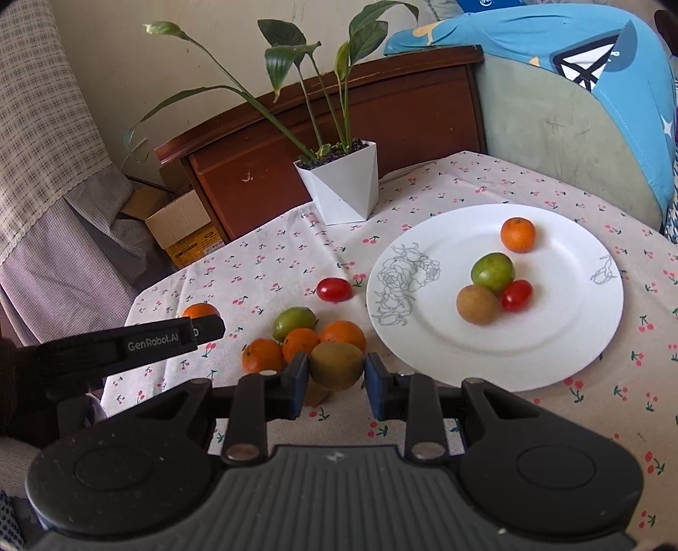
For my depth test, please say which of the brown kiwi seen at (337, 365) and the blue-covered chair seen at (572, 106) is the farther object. blue-covered chair
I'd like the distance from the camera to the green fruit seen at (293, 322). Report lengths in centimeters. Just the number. 23.5
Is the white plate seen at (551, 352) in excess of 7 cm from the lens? Yep.
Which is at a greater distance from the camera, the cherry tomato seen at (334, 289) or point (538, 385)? cherry tomato seen at (334, 289)
